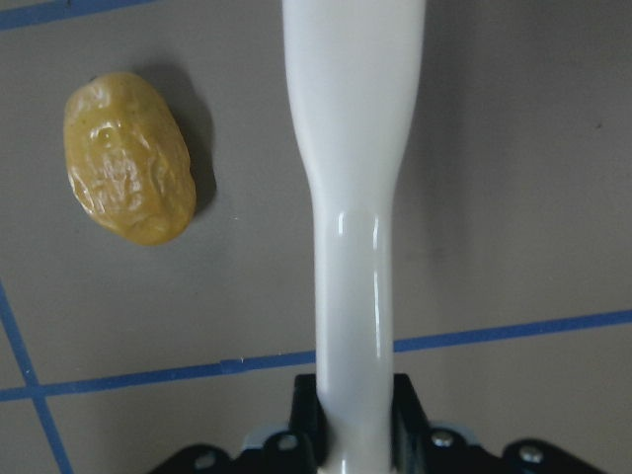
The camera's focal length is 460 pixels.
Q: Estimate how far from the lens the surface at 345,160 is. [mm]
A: Approximately 127mm.
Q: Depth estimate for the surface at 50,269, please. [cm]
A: Roughly 30.0cm.
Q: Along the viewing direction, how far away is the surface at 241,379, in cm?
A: Maybe 32.5cm.
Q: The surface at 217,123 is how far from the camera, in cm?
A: I'd say 27.2cm.
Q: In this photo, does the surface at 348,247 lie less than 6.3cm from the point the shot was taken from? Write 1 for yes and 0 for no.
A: 0
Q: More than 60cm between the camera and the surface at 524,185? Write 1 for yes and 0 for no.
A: 0
